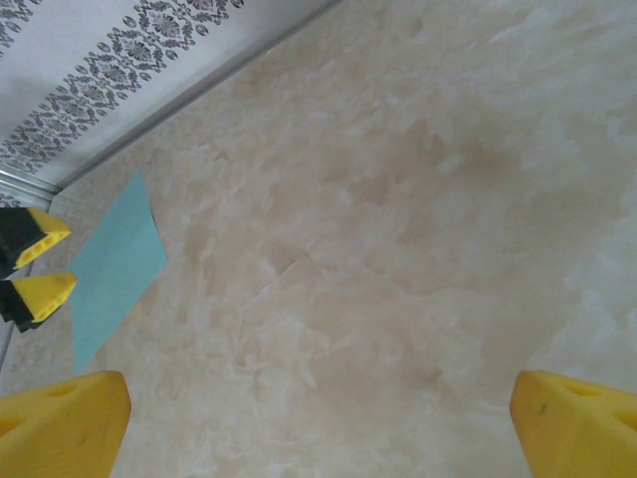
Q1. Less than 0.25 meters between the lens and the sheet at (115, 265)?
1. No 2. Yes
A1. 1

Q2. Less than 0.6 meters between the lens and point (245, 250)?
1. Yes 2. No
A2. 1

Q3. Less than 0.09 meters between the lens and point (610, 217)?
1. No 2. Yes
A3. 1

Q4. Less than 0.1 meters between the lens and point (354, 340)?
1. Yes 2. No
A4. 2

